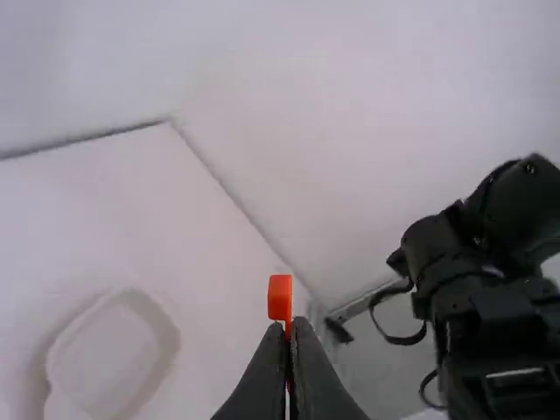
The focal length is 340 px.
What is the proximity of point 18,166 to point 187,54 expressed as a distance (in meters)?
0.39

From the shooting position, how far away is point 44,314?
0.43 metres

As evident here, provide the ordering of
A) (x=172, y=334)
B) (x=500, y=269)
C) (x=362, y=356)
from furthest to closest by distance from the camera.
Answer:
1. (x=362, y=356)
2. (x=172, y=334)
3. (x=500, y=269)

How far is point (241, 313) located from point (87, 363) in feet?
1.19

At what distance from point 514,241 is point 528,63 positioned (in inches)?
29.98

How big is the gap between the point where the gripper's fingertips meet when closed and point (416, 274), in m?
0.19

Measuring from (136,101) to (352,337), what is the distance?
2.787 feet

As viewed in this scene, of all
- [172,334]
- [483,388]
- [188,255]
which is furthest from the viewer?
[188,255]

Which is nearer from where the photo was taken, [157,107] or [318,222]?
[157,107]

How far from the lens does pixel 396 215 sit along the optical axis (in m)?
0.97

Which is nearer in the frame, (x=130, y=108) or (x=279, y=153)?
(x=130, y=108)

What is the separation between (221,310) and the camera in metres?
0.72

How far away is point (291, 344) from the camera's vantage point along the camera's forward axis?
0.08 meters

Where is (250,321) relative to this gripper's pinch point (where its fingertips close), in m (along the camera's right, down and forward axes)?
(-0.084, 0.212, 0.682)

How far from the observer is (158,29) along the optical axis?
0.55 meters

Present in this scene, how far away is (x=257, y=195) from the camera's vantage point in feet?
3.37

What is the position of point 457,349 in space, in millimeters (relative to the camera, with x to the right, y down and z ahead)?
(96, 77, 191)

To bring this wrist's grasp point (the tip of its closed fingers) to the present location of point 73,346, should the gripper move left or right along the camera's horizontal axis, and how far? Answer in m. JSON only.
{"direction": "left", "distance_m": 0.279}

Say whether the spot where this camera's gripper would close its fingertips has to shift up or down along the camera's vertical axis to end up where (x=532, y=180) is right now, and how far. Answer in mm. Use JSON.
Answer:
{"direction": "up", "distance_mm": 57}

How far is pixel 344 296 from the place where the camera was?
3.561 feet

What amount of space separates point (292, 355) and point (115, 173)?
0.71 m

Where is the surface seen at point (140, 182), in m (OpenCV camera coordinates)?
(-0.317, -0.067, 0.733)

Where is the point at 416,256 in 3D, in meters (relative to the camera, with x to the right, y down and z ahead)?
(0.100, 0.034, 0.263)

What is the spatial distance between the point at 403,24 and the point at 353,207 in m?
0.47

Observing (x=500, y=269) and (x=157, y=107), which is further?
(x=157, y=107)

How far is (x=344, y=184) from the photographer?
0.96 m

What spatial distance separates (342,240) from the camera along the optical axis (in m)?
1.02
